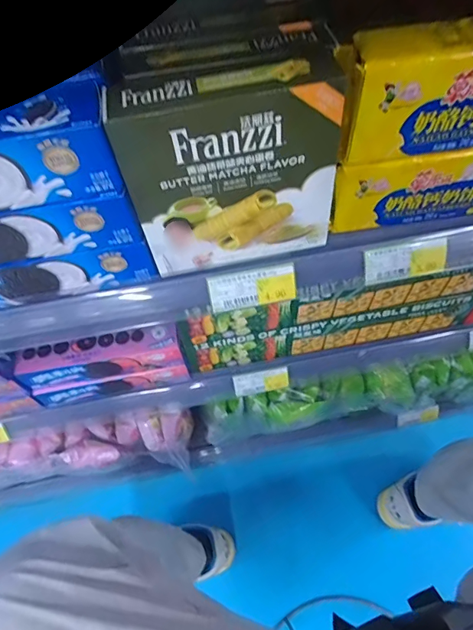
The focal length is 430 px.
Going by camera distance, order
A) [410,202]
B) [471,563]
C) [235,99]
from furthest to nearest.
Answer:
[471,563]
[410,202]
[235,99]

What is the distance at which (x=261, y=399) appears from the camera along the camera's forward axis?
2.447 feet

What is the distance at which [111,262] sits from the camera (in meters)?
0.373

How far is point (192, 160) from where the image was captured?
29.9 centimetres

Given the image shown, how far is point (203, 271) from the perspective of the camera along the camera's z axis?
40.1 centimetres

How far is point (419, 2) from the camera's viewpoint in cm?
51.1

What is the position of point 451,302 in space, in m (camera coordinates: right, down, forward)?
(0.303, -0.018, 0.608)

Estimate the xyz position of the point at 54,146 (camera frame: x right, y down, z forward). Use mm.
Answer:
(-114, -106, 270)

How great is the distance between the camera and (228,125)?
0.281 meters

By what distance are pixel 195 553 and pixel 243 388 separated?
309 mm

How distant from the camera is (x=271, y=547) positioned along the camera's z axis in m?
0.940

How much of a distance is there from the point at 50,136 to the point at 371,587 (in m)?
1.030

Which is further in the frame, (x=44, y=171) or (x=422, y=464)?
(x=422, y=464)

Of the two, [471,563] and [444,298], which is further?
[471,563]

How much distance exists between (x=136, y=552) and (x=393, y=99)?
1.770 feet

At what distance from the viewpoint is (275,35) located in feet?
1.019

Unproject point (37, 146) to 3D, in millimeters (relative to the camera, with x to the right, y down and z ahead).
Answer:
(-124, -105, 269)

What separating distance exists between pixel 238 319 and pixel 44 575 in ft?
1.101

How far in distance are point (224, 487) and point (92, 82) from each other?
0.851m

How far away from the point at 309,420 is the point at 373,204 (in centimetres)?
50.0

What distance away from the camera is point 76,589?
0.423 meters

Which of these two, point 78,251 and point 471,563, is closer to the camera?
point 78,251

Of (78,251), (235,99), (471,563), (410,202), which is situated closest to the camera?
(235,99)
